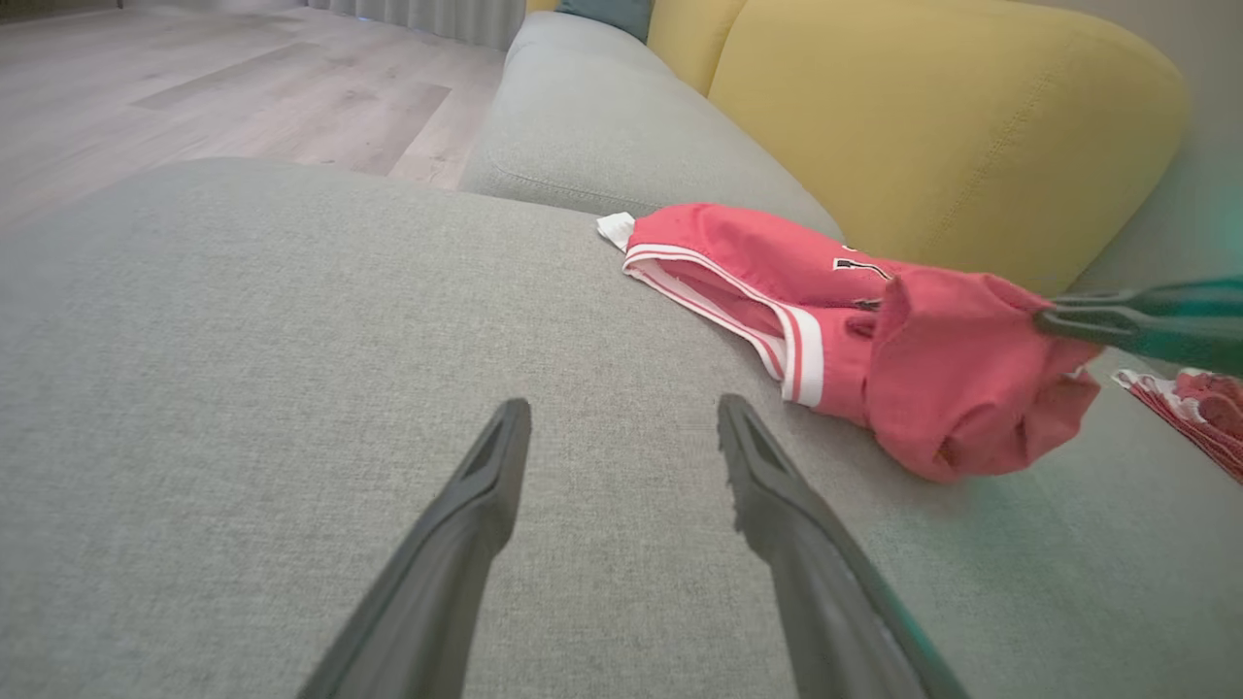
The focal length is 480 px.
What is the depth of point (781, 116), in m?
1.012
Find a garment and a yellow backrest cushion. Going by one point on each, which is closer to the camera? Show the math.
Garment: pixel (899, 346), depth ≈ 20.4 cm
Yellow backrest cushion: pixel (973, 119), depth ≈ 57.8 cm
Depths: 20.4 < 57.8
Closer to the camera: garment
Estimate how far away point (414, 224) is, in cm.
32.5
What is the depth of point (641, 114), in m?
0.798
